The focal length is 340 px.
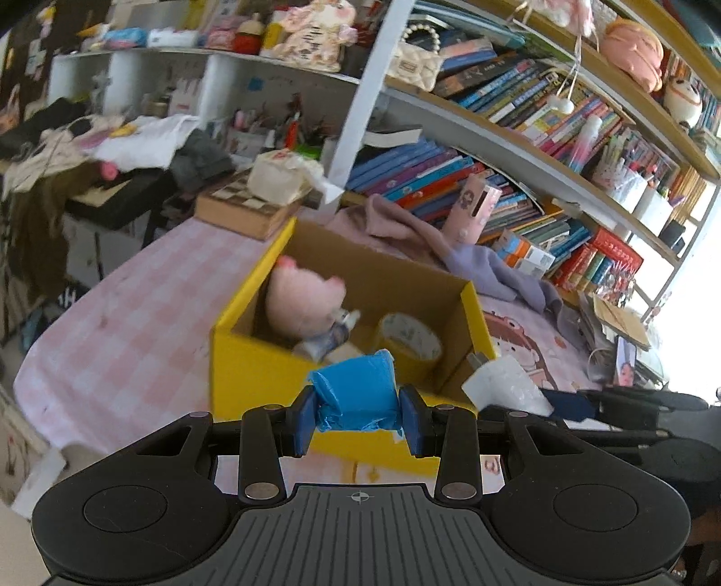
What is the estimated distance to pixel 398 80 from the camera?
56.1 centimetres

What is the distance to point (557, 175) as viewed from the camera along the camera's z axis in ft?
2.235

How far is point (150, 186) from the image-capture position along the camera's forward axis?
1.732 ft

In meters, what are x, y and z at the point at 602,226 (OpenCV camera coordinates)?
(0.666, -0.233, 0.737)

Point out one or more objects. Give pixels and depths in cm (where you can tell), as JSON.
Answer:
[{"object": "table", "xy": [135, 316], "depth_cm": 32.9}, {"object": "pink plush toy", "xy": [302, 302], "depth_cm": 32.7}, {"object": "small bottle", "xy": [329, 336]}, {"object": "long bookshelves", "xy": [518, 135], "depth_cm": 60.7}, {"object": "blue crumpled packet", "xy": [356, 392], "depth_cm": 13.6}, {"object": "yellow box", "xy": [253, 374], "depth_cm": 23.2}]

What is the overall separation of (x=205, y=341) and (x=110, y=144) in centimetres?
54.5

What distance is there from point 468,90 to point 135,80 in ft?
3.333

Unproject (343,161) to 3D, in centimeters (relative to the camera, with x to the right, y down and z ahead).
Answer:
(-3.9, -31.6, 65.8)

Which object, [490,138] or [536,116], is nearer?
[536,116]

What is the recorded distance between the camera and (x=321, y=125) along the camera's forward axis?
32.16 inches

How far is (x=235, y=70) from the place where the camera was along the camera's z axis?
71.5cm

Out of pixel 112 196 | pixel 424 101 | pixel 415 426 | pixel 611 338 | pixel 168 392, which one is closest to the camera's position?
pixel 415 426

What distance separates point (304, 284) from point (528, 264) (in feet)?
2.051

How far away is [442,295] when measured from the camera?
422 mm

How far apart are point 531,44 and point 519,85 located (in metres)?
0.111

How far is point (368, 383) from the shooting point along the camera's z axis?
13.9 cm

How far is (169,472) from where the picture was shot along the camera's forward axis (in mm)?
60

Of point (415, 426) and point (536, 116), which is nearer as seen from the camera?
point (415, 426)
